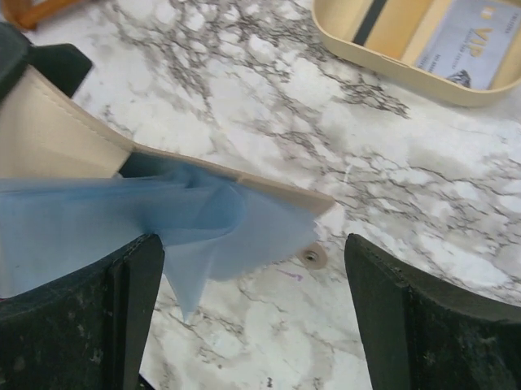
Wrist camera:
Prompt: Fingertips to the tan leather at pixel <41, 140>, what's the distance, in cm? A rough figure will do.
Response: approximately 9 cm

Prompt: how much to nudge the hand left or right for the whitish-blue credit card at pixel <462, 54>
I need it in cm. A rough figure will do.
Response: right 18 cm

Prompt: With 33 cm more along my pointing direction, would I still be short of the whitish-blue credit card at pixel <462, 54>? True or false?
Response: false

